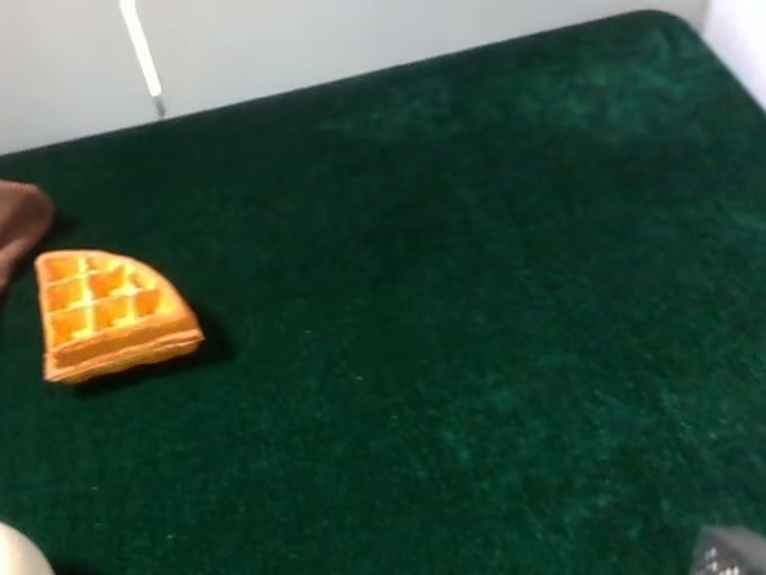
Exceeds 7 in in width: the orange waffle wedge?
no
